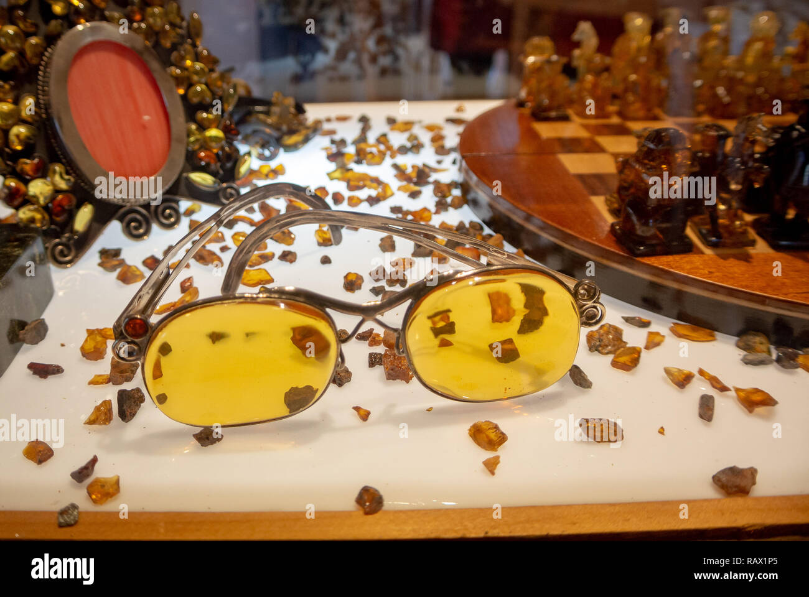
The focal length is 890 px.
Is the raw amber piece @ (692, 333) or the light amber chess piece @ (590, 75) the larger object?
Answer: light amber chess piece
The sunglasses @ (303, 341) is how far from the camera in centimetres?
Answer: 26.0
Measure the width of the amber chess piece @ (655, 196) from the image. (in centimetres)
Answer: 3.0
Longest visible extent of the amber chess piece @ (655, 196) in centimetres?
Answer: 4.6
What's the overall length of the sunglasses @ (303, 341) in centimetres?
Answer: 14.5
